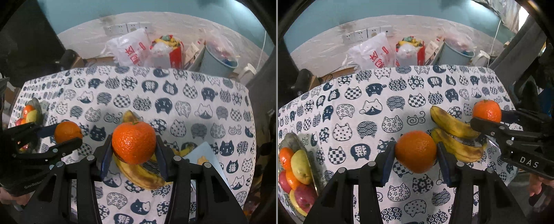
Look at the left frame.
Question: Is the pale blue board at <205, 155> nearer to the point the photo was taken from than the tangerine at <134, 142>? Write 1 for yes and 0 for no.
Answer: 0

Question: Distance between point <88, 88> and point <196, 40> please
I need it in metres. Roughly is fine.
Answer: Roughly 0.68 m in a straight line.

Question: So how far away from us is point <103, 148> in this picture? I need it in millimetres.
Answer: That's 92 mm.

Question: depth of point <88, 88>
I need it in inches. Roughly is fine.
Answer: Maybe 11 in.

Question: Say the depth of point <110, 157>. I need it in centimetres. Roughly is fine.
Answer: That's 10 cm.

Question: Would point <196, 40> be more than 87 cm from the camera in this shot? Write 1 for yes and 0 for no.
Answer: 0

